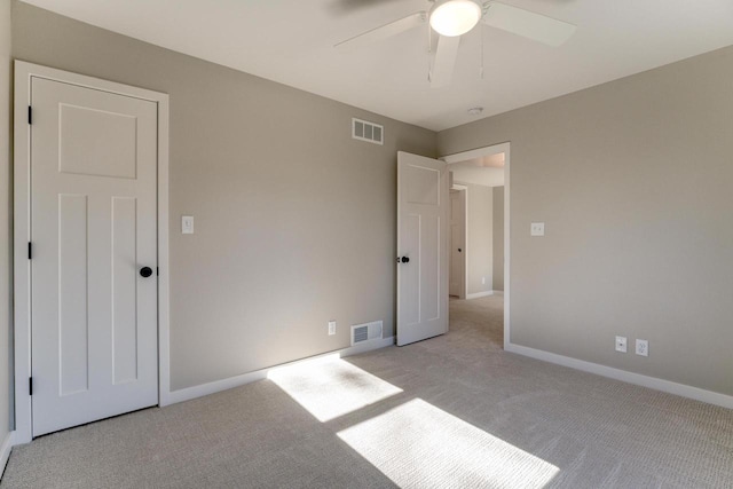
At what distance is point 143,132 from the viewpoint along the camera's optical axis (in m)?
2.35

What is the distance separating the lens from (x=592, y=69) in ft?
8.88

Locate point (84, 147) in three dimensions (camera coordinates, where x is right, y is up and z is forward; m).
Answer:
(-1.75, 0.61, 2.15)

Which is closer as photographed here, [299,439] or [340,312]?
[299,439]

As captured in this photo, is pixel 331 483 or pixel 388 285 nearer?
pixel 331 483

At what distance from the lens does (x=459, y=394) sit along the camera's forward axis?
8.51 ft

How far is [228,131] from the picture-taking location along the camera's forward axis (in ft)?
8.88

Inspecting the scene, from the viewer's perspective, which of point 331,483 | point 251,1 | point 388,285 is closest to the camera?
point 331,483

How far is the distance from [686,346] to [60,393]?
168 inches

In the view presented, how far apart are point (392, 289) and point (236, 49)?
2.64 meters

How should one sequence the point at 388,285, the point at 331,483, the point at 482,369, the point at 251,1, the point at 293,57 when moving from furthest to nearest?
the point at 388,285, the point at 482,369, the point at 293,57, the point at 251,1, the point at 331,483

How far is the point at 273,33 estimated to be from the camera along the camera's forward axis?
7.43 feet

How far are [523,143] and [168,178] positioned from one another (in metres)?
3.22

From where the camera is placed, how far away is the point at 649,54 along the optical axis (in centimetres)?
250

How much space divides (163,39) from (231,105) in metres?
0.58

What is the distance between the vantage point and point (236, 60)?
260 cm

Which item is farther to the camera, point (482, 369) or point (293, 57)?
point (482, 369)

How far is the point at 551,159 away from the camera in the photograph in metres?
3.32

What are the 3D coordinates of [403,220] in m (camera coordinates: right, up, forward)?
(0.41, 0.26, 3.78)

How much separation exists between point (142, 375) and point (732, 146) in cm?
435

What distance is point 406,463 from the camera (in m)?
1.81

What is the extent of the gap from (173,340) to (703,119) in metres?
4.14

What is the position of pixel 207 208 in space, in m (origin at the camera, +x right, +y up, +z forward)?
(-1.20, 0.27, 2.62)
